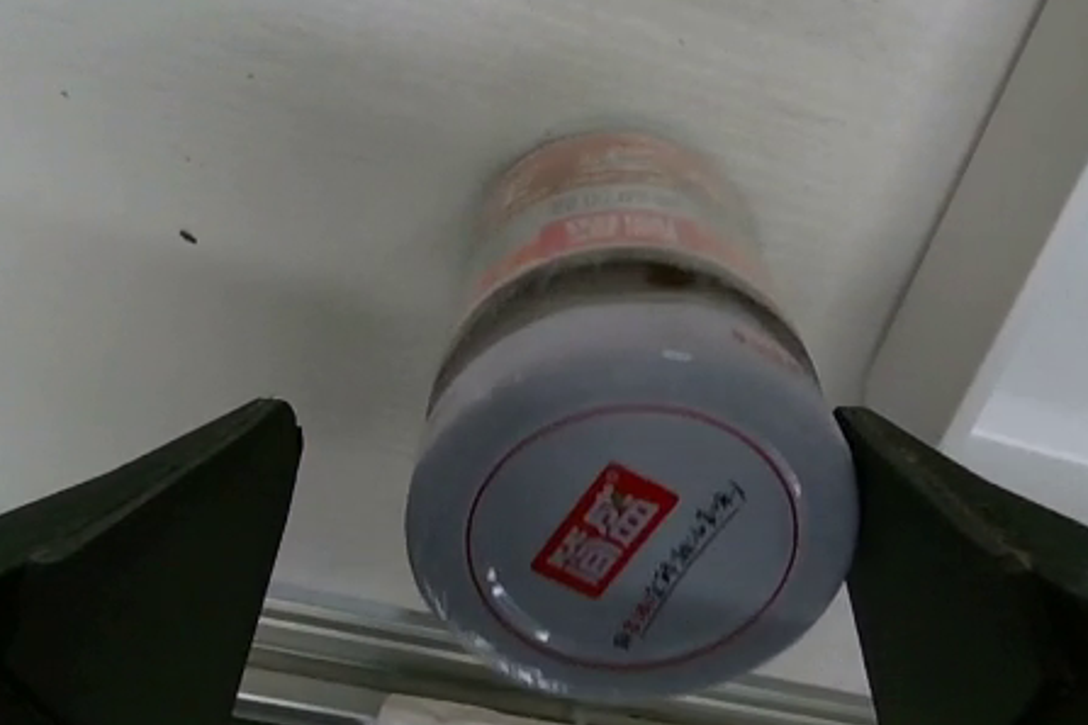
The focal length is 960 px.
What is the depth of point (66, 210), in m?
0.20
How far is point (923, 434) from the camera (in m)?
0.19
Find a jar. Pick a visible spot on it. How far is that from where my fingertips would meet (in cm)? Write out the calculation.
Where the fingertips would meet: at (555, 425), depth ≈ 14.9 cm
Jar: at (634, 492), depth ≈ 12.4 cm
Ahead = object depth − fingertip depth = 12.4 − 14.9 = -2.5 cm
Right of the fingertips ≈ 1.1 cm
Down from the fingertips ≈ 0.6 cm
Total distance = √(ahead² + right² + down²) = √((-2.5)² + 1.1² + 0.6²) = 2.8 cm
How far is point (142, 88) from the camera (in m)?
0.19
